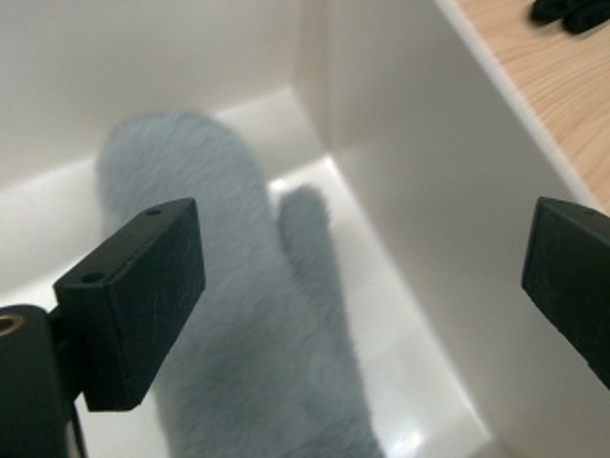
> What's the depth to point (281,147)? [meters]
That's 0.269 metres.
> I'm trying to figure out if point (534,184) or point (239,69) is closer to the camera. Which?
Point (534,184) sits closer.
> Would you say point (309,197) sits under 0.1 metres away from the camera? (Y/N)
N
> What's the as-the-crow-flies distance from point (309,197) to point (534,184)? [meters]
Looks like 0.135 metres.
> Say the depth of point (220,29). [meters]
Roughly 0.227 metres from the viewpoint.
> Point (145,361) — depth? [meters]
Point (145,361) sits about 0.076 metres away.
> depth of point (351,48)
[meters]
Looks like 0.214 metres.
